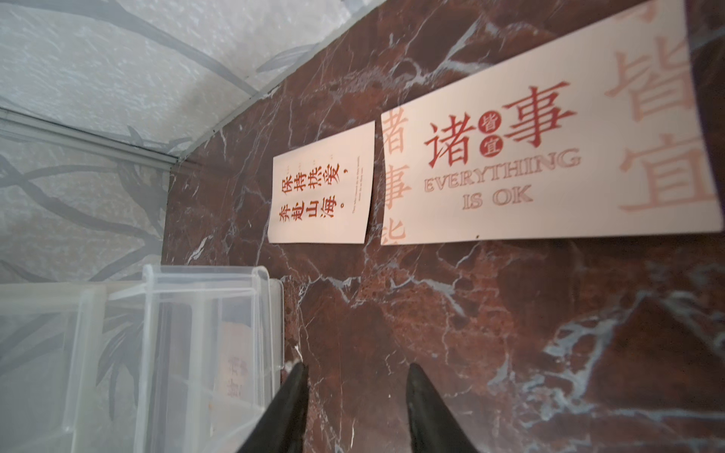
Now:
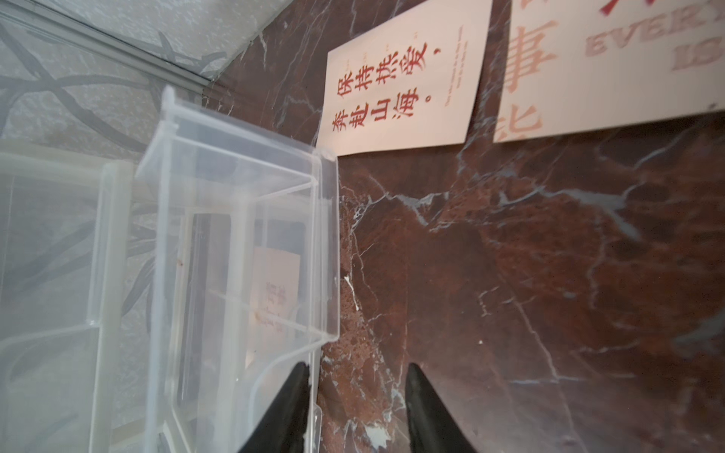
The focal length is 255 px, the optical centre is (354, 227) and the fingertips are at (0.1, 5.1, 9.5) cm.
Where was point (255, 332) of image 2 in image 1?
[212, 413]
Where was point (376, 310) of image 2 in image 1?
[319, 374]
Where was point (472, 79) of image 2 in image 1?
[367, 196]
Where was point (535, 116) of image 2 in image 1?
[402, 228]
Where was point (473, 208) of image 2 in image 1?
[376, 290]
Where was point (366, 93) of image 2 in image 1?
[302, 194]
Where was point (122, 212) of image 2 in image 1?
[97, 328]
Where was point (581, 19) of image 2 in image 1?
[420, 167]
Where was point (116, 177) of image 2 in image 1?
[92, 300]
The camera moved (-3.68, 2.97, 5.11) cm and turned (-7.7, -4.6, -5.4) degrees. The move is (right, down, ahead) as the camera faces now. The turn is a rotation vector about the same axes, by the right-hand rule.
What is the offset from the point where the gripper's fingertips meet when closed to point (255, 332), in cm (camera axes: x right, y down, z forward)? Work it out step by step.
In image 1: (212, 413)
Lens distortion: small
With the camera's turn undone = (212, 413) rotated by (7.7, 4.6, 5.4) degrees = (234, 348)
Parallax in x = 234 - 255 = -21 px
Pixels from centre = 234 - 354 = -120 px
Depth = (focal length * move right - pixels from centre * move ahead) / parallax = (255 * (-3.68) - (-120) * 5.11) / (-21) = (-938.4 - (-613.2)) / (-21) = -325.2 / (-21) = 15.5 cm
Right of the camera ≈ -6.0 cm
Down from the camera ≈ 5.9 cm
Offset = (right, down, depth) - fingertips = (-6.0, 5.9, 15.5) - (0.1, 5.1, 9.5) = (-6.1, 0.8, 6.0) cm
Between the fingers? no
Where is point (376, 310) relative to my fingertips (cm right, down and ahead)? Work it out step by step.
In image 1: (319, 374)
Lens distortion: small
With the camera's turn undone = (319, 374) rotated by (7.7, 4.6, 5.4) degrees = (330, 328)
Parallax in x = 330 - 376 = -46 px
Pixels from centre = 330 - 354 = -24 px
Depth = (focal length * move right - pixels from centre * move ahead) / parallax = (255 * (-3.68) - (-24) * 5.11) / (-46) = (-938.4 - (-122.64)) / (-46) = -815.76 / (-46) = 17.7 cm
Right of the camera ≈ 1.5 cm
Down from the camera ≈ 5.3 cm
Offset = (right, down, depth) - fingertips = (1.5, 5.3, 17.7) - (0.1, 5.1, 9.5) = (1.4, 0.2, 8.2) cm
Between the fingers? no
